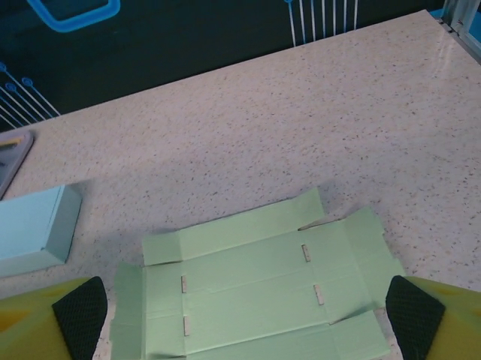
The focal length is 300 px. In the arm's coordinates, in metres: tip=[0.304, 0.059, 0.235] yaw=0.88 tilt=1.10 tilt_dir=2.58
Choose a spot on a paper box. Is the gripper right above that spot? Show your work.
Paper box: pixel (37, 220)
Where the gripper would land: (306, 358)
Offset right in the image ≈ -0.337 m
Offset up in the image ≈ 0.166 m
Image right, in the arm's axes = (cos(yaw), sin(yaw)) = (cos(0.88), sin(0.88)) = (0.637, 0.771)
Image up, in the arm's axes = (-sin(yaw), cos(yaw)) = (-0.771, 0.637)
Move = offset right * image right + offset up * image up = -0.337 * (0.637, 0.771) + 0.166 * (-0.771, 0.637) = (-0.343, -0.154) m
Goal = tip + move = (0.304, 0.059) + (-0.343, -0.154) = (-0.039, -0.095) m
Length of the move = sqrt((-0.343)^2 + (-0.154)^2) = 0.376 m
Lined up (within 0.02 m)? 0.376 >= 0.02, so no
